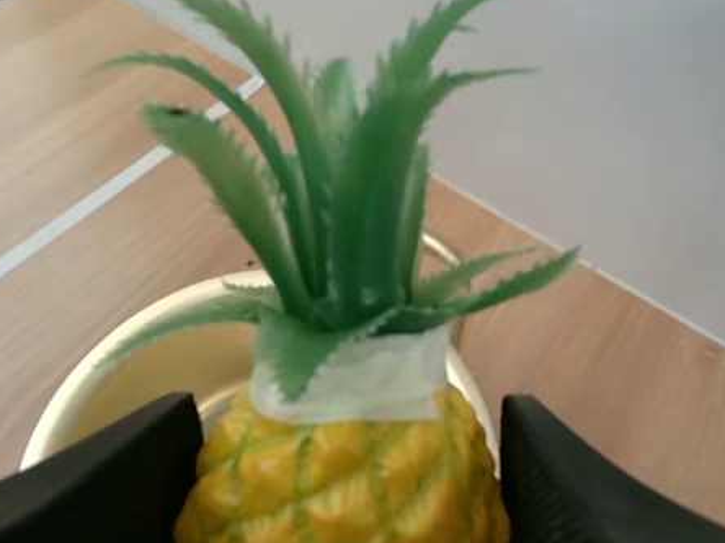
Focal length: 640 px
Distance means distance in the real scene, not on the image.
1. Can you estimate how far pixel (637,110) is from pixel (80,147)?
33.5 cm
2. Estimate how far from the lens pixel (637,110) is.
26.1 cm
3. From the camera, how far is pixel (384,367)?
10.1 cm
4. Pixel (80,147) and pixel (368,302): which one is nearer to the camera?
Pixel (368,302)
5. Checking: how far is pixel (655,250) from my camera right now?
31.2 cm
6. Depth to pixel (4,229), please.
37.9 cm
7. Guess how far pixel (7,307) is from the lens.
35.0 cm
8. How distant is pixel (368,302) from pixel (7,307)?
31.2 cm
